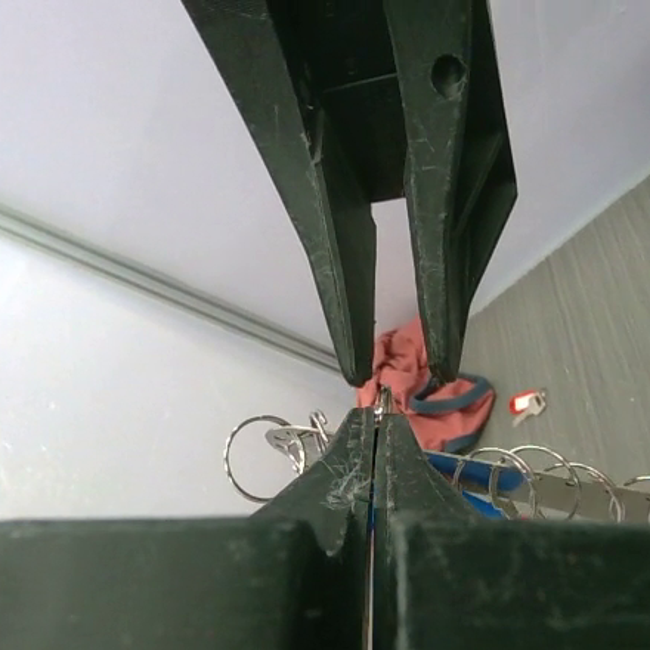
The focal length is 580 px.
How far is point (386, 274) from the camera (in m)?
0.876
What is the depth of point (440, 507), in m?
0.086
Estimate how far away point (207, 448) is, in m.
0.812
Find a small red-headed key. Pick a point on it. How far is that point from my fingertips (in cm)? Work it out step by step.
Where the fingertips would meet: at (371, 423), depth ≈ 14.9 cm
Small red-headed key: at (528, 404), depth ≈ 67.6 cm
Ahead = object depth - fingertip depth = 67.6 - 14.9 = 52.7 cm
Right of the fingertips ≈ 17.6 cm
Down from the fingertips ≈ 3.7 cm
Straight-line distance = √(ahead² + right² + down²) = √(52.7² + 17.6² + 3.7²) = 55.7 cm
